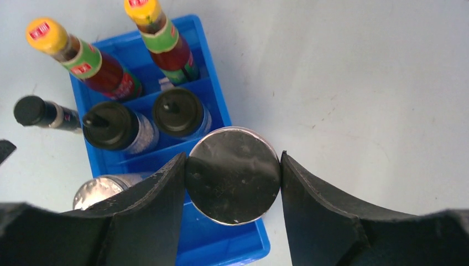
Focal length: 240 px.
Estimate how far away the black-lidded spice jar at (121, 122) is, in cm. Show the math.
Actual size ≈ 5.5 cm
Endpoints: (116, 151), (124, 106)
Size in the image = √((124 − 116)² + (151 − 106)²) = 46 px
Distance = focal length × actual size / size in the image = 240 × 5.5 / 46 = 28.7 cm
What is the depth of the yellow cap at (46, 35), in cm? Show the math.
Actual size ≈ 3.1 cm
Endpoints: (39, 50), (54, 20)
Size in the image = √((54 − 39)² + (50 − 20)²) = 34 px
Distance = focal length × actual size / size in the image = 240 × 3.1 / 34 = 21.9 cm
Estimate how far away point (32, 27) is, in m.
0.22
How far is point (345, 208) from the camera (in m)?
0.07
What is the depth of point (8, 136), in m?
0.41
